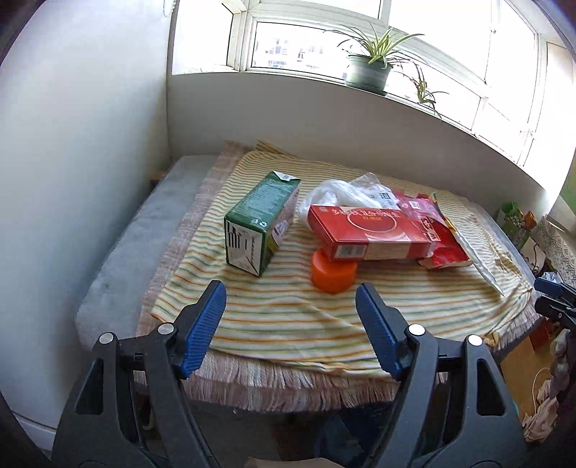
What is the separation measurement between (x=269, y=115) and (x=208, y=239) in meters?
0.31

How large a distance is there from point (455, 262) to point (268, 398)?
27.1 cm

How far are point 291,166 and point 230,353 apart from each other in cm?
35.9

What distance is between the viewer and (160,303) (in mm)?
167

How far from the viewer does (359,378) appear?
0.488 ft

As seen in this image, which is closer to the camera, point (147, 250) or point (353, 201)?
point (147, 250)

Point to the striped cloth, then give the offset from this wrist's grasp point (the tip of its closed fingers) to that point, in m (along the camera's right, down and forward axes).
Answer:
[273, 323], offset (-0.014, 0.049, 0.053)

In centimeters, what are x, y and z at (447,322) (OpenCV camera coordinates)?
(18.4, 10.9, 19.2)

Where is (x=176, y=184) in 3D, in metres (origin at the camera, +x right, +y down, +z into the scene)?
(-0.196, -0.076, 0.347)

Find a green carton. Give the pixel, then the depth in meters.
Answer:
[257,221], 0.187 meters

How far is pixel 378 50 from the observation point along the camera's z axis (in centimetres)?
50.8

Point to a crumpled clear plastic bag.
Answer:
[342,190]

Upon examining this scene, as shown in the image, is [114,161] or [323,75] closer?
[114,161]

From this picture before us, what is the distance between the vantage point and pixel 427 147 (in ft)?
1.47

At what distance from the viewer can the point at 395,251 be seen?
0.698 feet

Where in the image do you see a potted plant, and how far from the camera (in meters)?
[369,66], 0.513 meters

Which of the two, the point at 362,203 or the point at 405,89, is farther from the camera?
the point at 405,89

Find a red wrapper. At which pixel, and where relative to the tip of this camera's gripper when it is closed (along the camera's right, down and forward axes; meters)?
[444, 243], offset (0.215, -0.014, 0.121)

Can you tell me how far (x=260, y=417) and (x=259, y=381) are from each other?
3.7 cm

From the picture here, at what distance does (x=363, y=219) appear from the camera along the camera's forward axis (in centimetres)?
23.9

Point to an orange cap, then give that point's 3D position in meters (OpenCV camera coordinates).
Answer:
(333, 275), at (0.041, 0.044, 0.199)

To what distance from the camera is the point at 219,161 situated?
415 mm

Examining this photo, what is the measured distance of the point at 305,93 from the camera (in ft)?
1.30
